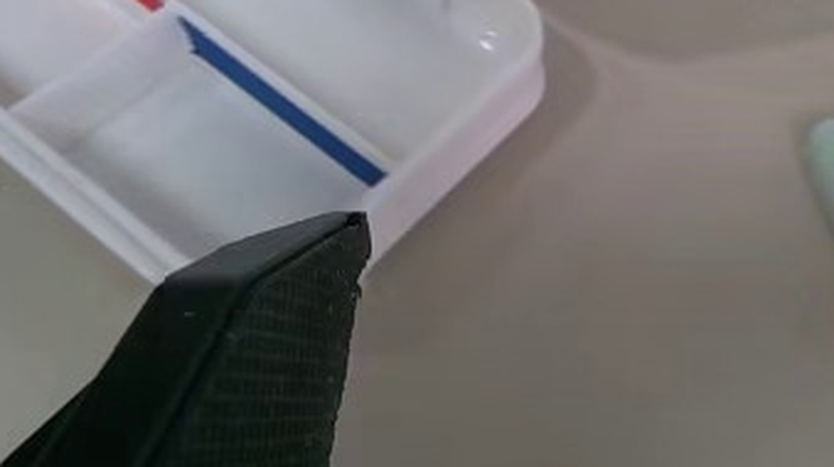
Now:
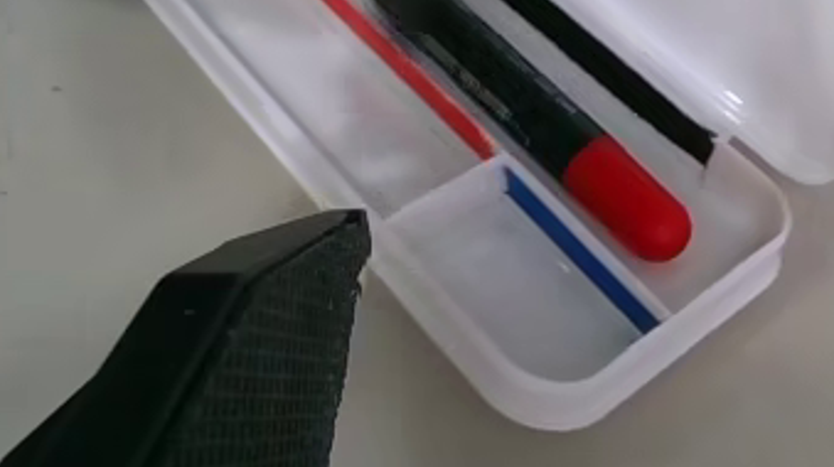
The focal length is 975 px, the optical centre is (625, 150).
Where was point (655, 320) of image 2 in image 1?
[382, 174]
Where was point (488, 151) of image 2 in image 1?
[154, 1]
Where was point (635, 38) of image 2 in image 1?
out of view
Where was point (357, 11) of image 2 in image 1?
out of view
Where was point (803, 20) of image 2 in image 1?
out of view
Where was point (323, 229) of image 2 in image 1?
on the gripper
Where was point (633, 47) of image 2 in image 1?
out of view
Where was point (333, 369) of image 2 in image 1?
on the gripper
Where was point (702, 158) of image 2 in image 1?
out of view
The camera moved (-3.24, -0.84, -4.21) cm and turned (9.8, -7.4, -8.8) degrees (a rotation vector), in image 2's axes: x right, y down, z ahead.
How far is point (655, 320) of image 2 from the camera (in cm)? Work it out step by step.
Same point in image 1: (382, 174)
Lens distortion: small
With the camera's turn undone = (382, 174) rotated by (-9.8, 7.4, 8.8) degrees = (496, 312)
Disparity in x = 496 - 655 = -159 px
Pixels from centre = 496 - 625 = -129 px
Depth = (focal length * move right - pixels from centre * move ahead) / disparity = (975 * (-3.24) - (-129) * (-4.21)) / (-159) = (-3159 - 543.09) / (-159) = -3702.09 / (-159) = 23.3 cm
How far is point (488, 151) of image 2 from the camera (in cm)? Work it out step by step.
Same point in image 1: (154, 1)
Lens distortion: small
With the camera's turn undone = (154, 1) rotated by (-9.8, 7.4, 8.8) degrees = (321, 115)
Disparity in x = 321 - 488 = -167 px
Pixels from centre = 321 - 625 = -304 px
Depth = (focal length * move right - pixels from centre * move ahead) / disparity = (975 * (-3.24) - (-304) * (-4.21)) / (-167) = (-3159 - 1279.84) / (-167) = -4438.84 / (-167) = 26.6 cm
